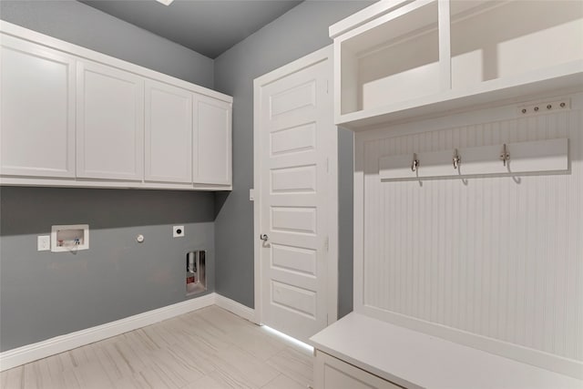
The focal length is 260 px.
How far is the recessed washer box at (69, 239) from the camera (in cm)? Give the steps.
Edges: (50, 238), (89, 238)
Actual span: about 32.8 cm
Span in pixels = 89 - 50 = 39 px
Depth = focal length * actual span / span in pixels = 260 * 32.8 / 39 = 218.7 cm
